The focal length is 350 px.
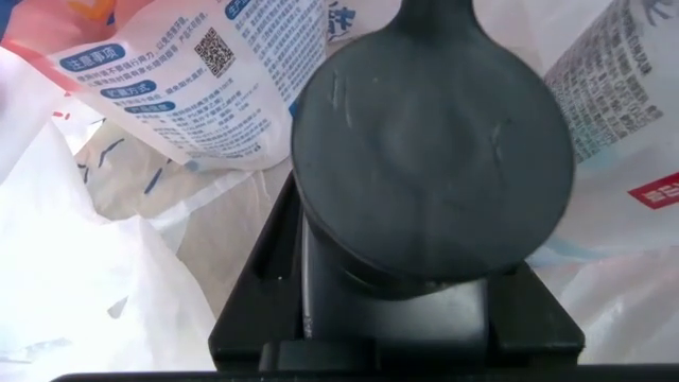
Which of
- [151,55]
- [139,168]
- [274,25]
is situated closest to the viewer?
[151,55]

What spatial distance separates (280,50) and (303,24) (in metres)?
0.02

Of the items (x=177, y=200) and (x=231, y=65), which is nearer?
(x=231, y=65)

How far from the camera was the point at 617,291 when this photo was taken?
17.5 cm

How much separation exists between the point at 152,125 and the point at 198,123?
19 millimetres

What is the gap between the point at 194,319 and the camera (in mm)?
153

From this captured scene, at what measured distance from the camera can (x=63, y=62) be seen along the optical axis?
0.361ft

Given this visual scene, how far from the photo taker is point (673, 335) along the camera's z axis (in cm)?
16.7

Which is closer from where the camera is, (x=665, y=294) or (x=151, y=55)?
(x=151, y=55)

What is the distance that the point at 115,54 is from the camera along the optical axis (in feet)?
0.38

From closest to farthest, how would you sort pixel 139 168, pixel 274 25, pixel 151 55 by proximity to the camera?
1. pixel 151 55
2. pixel 274 25
3. pixel 139 168

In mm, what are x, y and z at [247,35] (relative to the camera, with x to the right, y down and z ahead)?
(-39, -66, 148)

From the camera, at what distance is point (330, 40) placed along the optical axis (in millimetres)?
205

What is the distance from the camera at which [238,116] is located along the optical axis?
0.538 feet

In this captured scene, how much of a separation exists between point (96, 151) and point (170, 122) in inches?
3.50

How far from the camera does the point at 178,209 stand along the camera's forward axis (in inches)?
7.76

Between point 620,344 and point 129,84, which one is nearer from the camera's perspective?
point 129,84

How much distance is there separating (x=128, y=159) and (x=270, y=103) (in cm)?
9.8

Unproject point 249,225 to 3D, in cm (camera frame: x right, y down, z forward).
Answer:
(-5.0, 2.0, 19.5)

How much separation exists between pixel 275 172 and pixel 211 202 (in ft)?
0.13

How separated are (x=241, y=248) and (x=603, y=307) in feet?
0.63

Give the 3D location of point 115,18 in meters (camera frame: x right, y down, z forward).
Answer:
(-0.071, -0.054, 0.107)

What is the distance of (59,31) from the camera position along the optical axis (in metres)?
0.10
